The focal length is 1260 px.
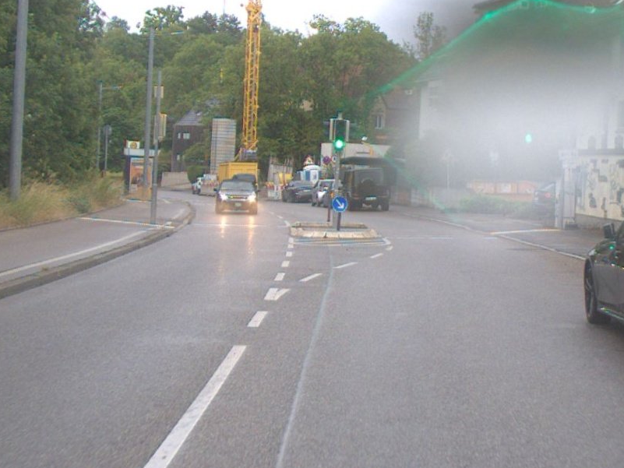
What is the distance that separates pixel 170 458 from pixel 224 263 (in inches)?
622

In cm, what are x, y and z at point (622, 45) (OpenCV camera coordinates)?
(1382, -797, 5494)

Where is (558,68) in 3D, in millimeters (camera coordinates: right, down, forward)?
(14170, -9050, 71349)

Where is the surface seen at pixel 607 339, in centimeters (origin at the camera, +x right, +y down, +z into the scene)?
(288, 98, 1214)

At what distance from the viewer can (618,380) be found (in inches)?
381

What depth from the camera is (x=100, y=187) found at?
154ft

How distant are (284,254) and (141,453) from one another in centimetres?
1815

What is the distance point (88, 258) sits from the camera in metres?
21.9

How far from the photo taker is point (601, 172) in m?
35.8

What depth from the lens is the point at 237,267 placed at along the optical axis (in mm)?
21762

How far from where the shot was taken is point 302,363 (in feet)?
34.8

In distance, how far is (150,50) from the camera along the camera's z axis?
227ft

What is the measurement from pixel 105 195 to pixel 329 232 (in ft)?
51.4

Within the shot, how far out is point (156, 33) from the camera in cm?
6915

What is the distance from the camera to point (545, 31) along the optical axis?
6991 cm
